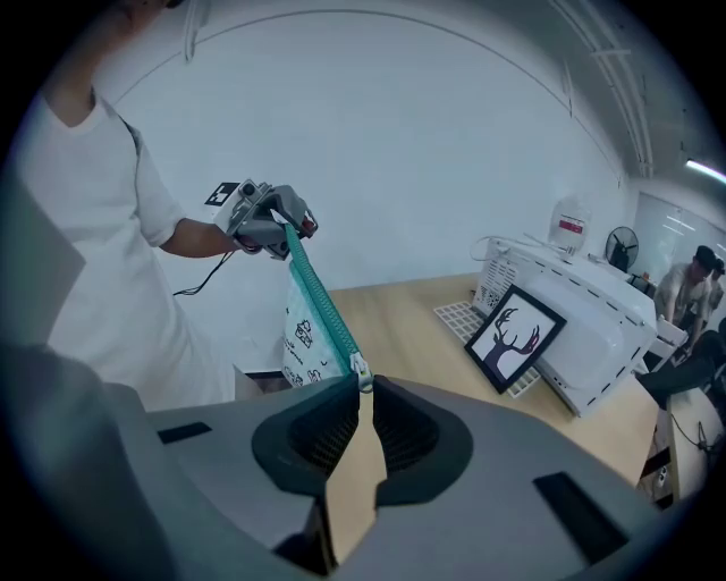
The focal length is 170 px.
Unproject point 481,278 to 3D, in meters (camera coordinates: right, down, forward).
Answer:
(0.370, -0.037, 0.487)

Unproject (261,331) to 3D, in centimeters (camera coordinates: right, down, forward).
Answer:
(-68.4, 27.4, 101.0)

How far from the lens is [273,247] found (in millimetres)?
271

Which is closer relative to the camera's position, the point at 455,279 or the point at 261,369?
the point at 455,279

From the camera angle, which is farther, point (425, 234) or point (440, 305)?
point (425, 234)

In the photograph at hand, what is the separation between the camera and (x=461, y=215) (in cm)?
82.1

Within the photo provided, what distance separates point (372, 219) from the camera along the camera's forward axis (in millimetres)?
762

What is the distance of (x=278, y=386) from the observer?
4.323ft

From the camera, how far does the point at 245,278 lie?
0.830m

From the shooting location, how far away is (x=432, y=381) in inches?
13.58

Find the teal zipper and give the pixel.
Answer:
(318, 301)

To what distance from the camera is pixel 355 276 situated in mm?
883

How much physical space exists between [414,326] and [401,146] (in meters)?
0.755

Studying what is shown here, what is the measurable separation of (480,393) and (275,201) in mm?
533

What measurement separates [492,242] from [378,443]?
560 millimetres

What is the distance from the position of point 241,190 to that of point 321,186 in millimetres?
530

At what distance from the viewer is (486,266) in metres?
0.459

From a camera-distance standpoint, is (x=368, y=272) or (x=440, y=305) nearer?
(x=440, y=305)
